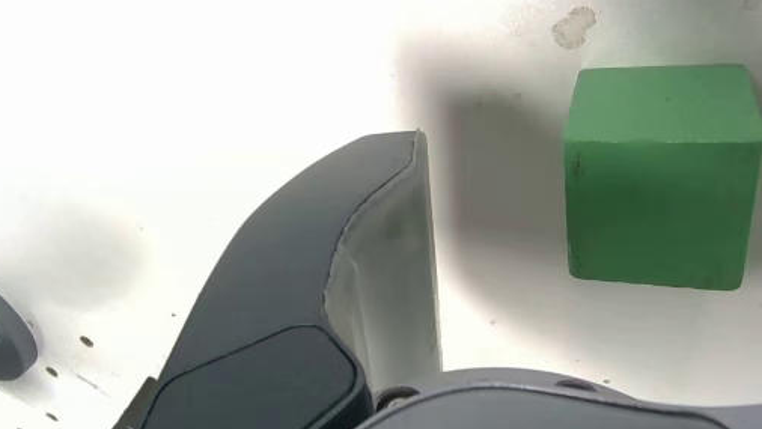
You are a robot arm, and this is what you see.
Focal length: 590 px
**Question:** Tell me how wide the green cube is. Report lengths in inches.
**Answer:** 1.5

**Question:** Range to the green cube? Report lengths in inches.
**Answer:** 4.9

